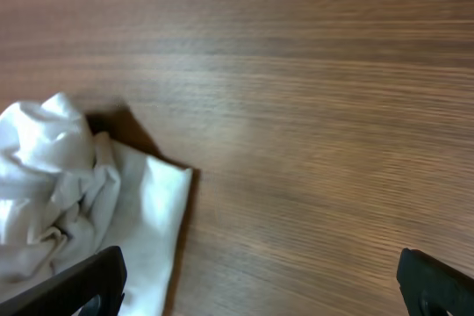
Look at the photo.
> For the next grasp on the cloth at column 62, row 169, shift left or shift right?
My answer: left.
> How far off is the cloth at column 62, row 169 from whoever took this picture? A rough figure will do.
Around 214 mm.
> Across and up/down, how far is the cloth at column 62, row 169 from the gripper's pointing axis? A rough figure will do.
It's 156 mm to the left and 27 mm down.
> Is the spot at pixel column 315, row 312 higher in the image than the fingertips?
No.
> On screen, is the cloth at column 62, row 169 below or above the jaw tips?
In the 2D image, the cloth at column 62, row 169 is above the jaw tips.
